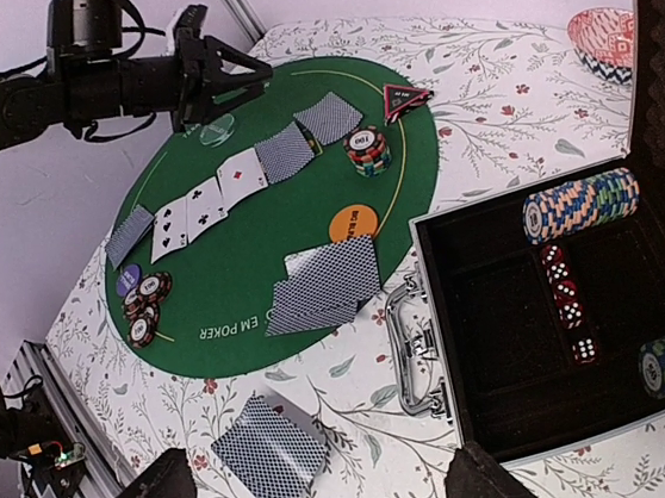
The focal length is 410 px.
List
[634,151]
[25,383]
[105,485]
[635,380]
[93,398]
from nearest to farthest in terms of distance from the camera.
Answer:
[635,380] → [634,151] → [105,485] → [93,398] → [25,383]

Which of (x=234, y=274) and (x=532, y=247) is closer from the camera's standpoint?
(x=532, y=247)

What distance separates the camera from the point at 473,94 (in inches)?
16.48

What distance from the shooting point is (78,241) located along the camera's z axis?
601 mm

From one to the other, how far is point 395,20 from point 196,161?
1.213 feet

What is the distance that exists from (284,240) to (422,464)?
0.254 metres

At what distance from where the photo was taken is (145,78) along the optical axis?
321 millimetres

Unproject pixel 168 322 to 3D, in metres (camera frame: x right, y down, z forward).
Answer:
(-0.184, 0.082, 0.426)

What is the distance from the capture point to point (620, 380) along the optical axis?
22.2 centimetres

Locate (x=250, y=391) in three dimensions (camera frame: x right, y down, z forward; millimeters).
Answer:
(-74, 129, 349)

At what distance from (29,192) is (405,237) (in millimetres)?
564

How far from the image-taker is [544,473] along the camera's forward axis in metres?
0.226

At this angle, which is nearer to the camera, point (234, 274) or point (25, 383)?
point (234, 274)

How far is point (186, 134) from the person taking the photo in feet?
2.016

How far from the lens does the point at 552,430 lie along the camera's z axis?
220mm

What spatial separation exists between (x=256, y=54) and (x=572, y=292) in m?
0.639

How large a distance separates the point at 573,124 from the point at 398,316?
0.264m

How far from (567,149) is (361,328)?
26.0 centimetres

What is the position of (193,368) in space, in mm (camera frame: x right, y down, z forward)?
(-140, 121, 382)

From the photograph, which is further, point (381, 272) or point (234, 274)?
point (234, 274)

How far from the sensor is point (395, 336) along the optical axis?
1.026ft

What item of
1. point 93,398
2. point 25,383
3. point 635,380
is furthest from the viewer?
point 25,383

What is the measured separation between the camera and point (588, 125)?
343mm
